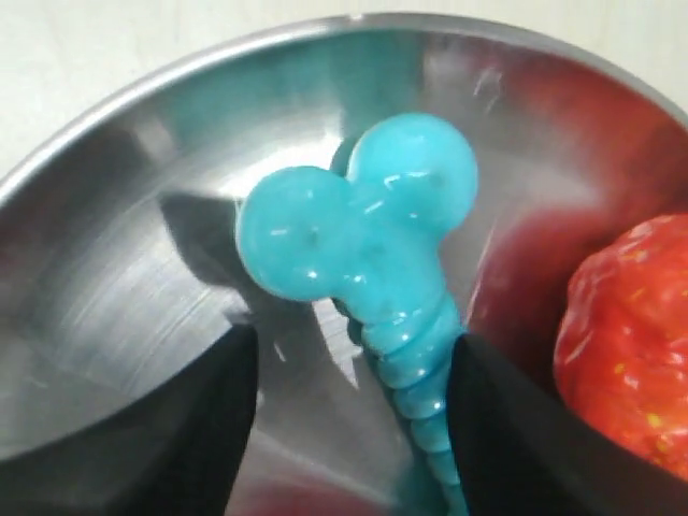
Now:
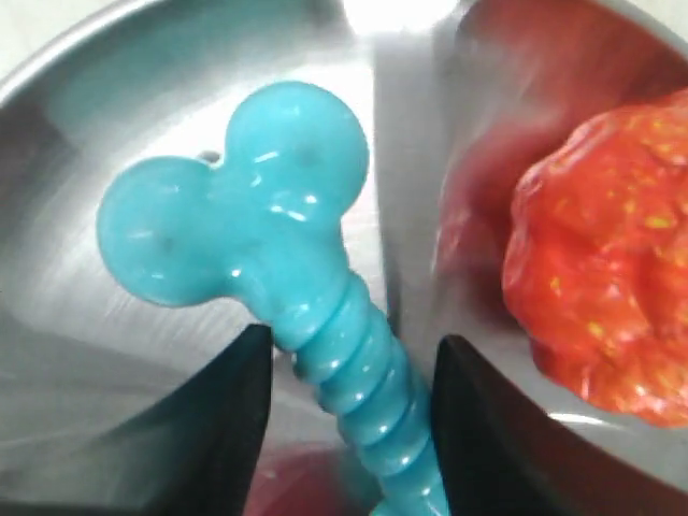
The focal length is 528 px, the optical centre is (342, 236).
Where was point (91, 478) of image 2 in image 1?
on the gripper
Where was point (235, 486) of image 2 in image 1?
on the gripper
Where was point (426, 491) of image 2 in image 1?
out of view
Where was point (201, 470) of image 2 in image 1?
on the gripper
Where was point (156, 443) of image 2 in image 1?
on the gripper
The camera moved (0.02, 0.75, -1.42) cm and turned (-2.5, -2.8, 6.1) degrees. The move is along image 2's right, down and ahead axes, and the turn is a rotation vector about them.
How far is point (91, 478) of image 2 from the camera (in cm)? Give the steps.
Match in image 1: it moves with the camera, so can't triangulate
Estimated depth ≈ 5.7 cm
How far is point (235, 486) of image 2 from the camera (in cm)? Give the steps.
Match in image 1: it moves with the camera, so can't triangulate
Estimated depth ≈ 8.7 cm
